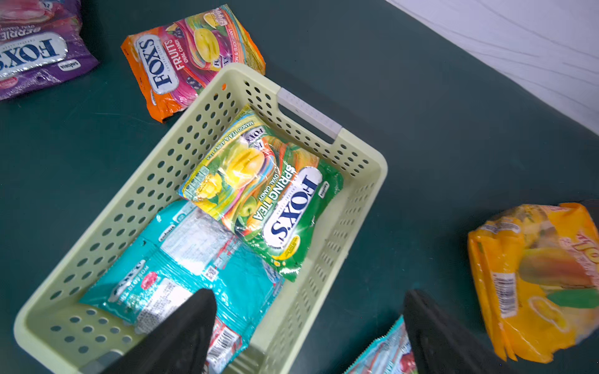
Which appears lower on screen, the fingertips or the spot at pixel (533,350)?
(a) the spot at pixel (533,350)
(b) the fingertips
a
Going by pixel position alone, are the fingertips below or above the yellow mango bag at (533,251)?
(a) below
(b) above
a
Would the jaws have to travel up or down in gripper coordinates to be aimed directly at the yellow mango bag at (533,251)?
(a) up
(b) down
b
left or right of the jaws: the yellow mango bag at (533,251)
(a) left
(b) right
b
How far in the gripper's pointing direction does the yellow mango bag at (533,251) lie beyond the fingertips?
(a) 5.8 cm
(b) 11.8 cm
b
